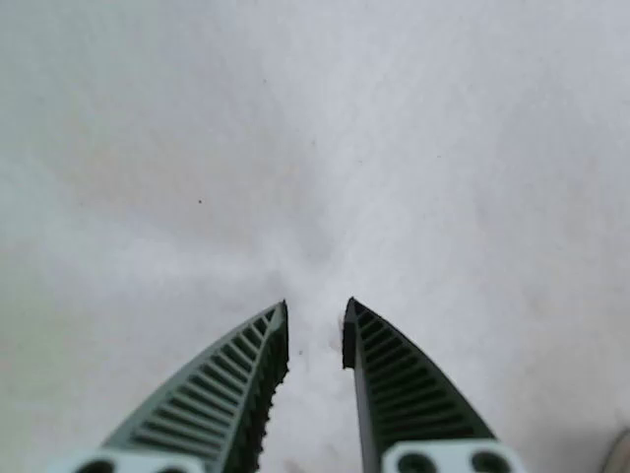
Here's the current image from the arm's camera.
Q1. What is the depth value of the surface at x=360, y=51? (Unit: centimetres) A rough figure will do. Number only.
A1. 15

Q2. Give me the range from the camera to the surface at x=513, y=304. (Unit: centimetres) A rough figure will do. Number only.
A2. 17

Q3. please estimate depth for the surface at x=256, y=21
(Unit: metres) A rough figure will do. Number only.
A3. 0.14

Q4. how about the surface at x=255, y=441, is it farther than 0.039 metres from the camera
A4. Yes.

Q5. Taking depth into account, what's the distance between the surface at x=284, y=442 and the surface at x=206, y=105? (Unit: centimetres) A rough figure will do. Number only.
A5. 14

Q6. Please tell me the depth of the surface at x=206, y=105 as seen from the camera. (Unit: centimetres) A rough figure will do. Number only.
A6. 15

